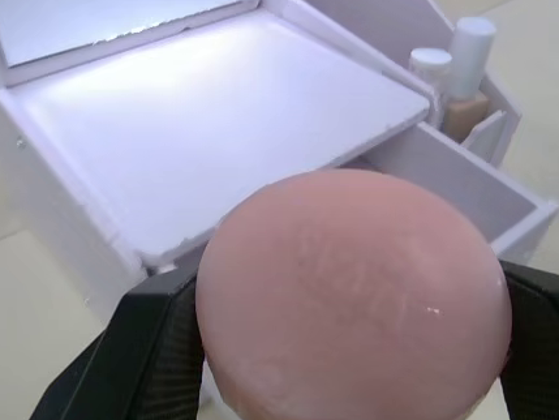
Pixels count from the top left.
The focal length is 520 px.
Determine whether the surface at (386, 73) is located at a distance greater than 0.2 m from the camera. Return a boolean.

true

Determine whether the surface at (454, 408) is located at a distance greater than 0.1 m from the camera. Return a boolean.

false

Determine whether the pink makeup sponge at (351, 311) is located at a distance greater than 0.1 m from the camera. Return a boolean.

false

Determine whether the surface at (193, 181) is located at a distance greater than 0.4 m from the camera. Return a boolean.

false

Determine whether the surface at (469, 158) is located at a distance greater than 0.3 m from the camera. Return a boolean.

false

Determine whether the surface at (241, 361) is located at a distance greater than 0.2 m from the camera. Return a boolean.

false

